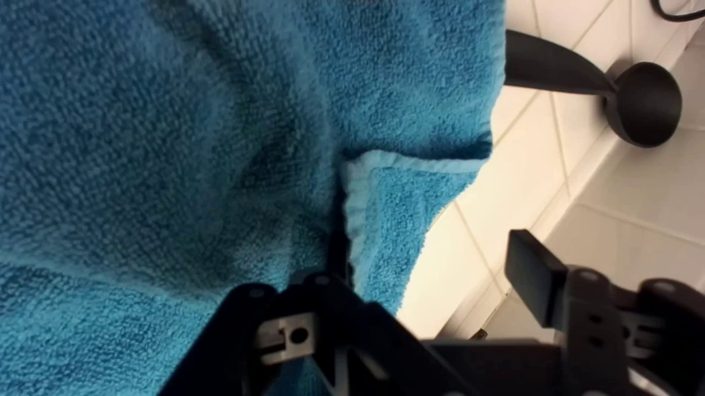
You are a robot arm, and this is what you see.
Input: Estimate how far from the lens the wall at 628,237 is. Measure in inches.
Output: 12.9
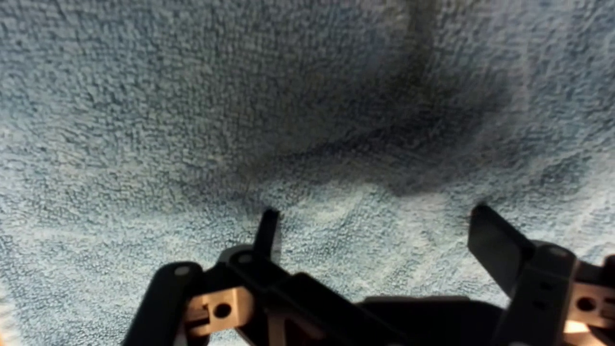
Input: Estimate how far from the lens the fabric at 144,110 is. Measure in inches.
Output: 4.9
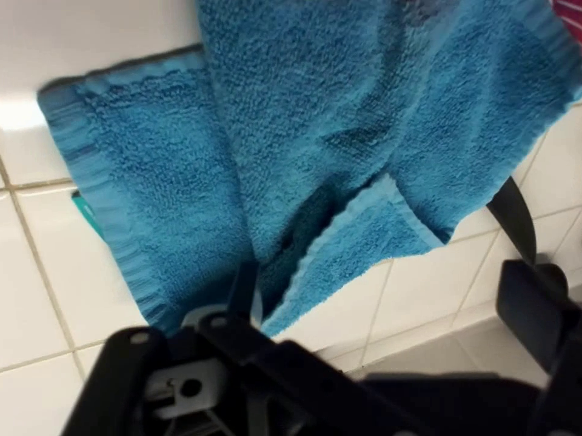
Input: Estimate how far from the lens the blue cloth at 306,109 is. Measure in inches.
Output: 7.5
